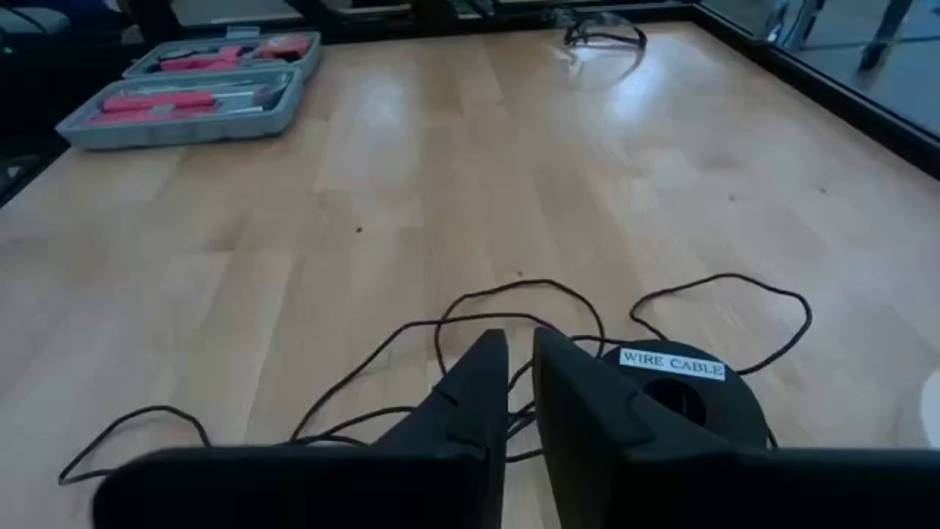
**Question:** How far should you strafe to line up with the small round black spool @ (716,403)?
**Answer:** 3.1 inches to the right or so.

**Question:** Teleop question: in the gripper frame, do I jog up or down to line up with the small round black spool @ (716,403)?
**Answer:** Move the gripper down.

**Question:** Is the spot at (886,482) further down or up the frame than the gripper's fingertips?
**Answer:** The spot at (886,482) is further down in the frame.

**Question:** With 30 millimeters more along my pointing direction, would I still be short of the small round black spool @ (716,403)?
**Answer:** yep

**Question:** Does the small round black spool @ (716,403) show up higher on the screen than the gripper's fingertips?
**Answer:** Nope.

